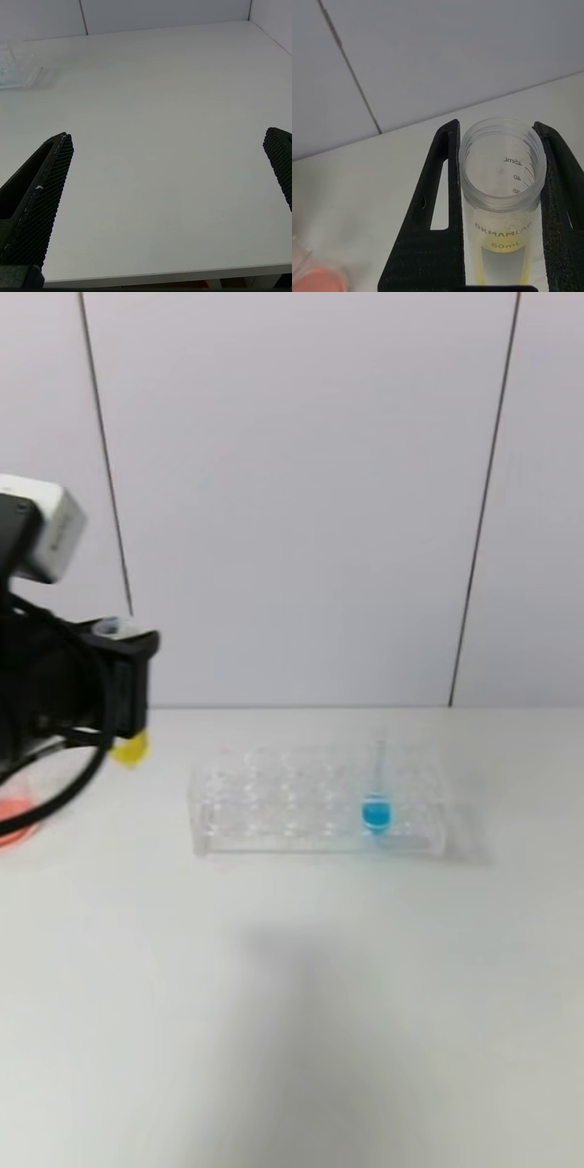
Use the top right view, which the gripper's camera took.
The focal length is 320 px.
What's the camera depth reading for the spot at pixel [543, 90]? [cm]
50
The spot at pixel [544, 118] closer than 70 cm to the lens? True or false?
True.
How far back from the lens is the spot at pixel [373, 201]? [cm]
42
